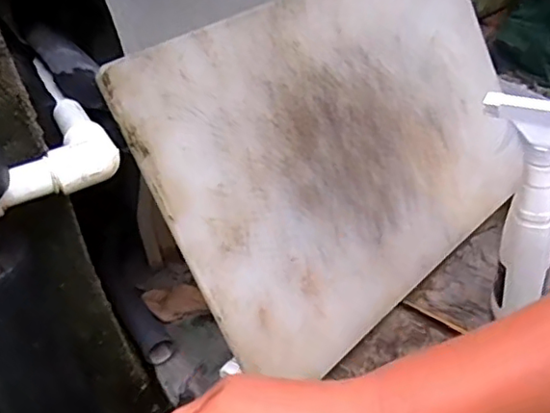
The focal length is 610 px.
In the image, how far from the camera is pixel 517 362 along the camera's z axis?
314 millimetres

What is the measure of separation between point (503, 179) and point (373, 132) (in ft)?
0.849

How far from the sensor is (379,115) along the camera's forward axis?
2.348ft

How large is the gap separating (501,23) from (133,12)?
42.50 inches

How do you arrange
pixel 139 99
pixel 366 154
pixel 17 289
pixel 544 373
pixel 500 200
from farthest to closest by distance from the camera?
1. pixel 500 200
2. pixel 366 154
3. pixel 139 99
4. pixel 17 289
5. pixel 544 373

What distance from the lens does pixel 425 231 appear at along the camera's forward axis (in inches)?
29.51

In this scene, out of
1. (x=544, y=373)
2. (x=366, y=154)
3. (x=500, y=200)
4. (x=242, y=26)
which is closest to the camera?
(x=544, y=373)

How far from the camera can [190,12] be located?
65.1 cm

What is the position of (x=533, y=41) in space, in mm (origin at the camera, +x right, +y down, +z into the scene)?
(568, -363, 1349)

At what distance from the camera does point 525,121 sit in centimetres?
54.9

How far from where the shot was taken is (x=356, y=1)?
2.304 ft

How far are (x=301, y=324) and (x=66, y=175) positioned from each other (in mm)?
286

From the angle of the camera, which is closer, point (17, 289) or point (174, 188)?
point (17, 289)

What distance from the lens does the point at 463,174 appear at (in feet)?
2.688

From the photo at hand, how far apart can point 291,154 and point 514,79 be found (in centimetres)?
89.7

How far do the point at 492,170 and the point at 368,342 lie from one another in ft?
1.074

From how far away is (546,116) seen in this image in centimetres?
53.5

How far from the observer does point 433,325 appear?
0.686 meters

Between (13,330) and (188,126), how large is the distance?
0.227m

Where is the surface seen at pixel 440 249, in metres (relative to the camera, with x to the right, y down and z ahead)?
(0.206, 0.054, 0.761)

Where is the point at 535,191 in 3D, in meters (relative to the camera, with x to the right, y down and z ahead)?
(0.239, -0.014, 0.564)

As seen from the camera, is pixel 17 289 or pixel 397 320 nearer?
pixel 17 289
